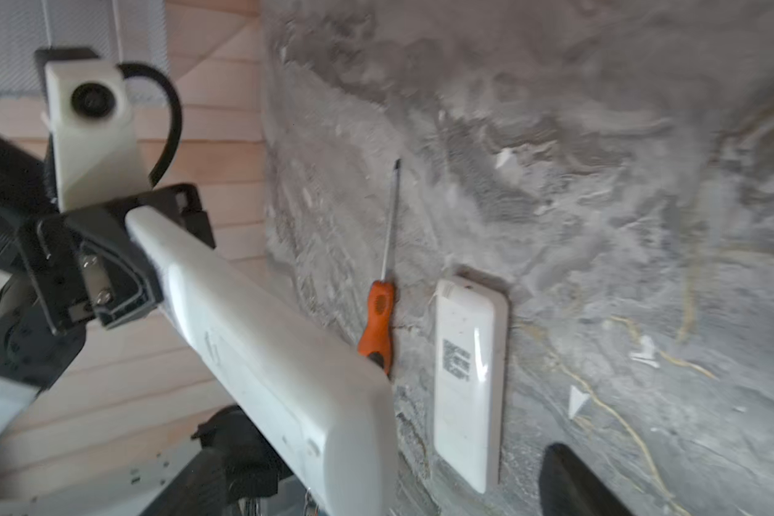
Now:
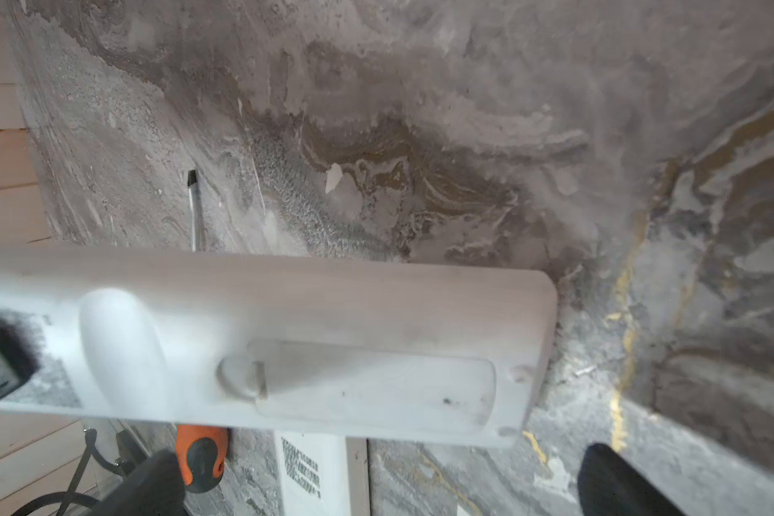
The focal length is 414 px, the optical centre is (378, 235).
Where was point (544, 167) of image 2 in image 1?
[645, 140]
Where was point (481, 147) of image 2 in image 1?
[606, 131]
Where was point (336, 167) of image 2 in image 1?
[506, 150]
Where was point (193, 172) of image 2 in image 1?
[398, 161]
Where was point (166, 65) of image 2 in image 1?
[389, 91]
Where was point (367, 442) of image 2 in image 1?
[507, 345]
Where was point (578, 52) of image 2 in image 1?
[667, 73]
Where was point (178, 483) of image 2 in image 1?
on the gripper
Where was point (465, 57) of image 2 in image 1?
[600, 79]
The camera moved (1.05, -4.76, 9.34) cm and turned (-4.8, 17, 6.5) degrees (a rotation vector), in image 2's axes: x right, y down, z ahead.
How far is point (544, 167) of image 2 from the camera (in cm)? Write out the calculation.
Same point in image 1: (645, 140)
Lens distortion: small
Corrected for the turn = (645, 140) rotated by (4.8, -17, -6.5) degrees = (487, 97)
Parallax in y = 97 - 167 = -70 px
Pixels from centre = 97 - 235 = -138 px
Depth = (focal length × move down - pixels from centre × move ahead) / parallax = (414 × (-4.76) - (-138) × 9.34) / (-70) = (-1970.64 - (-1288.92)) / (-70) = -681.72 / (-70) = 9.7 cm
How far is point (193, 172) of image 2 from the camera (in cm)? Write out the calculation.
Same point in image 1: (398, 161)
Lens distortion: small
Corrected for the turn = (398, 161) rotated by (4.8, -17, -6.5) degrees = (261, 127)
Parallax in x = 261 - 193 = 68 px
Pixels from centre = 261 - 378 = -117 px
Depth = (focal length × move right - pixels from centre × move ahead) / parallax = (414 × 1.05 - (-117) × 9.34) / 68 = (434.7 - (-1092.78)) / 68 = 1527.48 / 68 = 22.5 cm
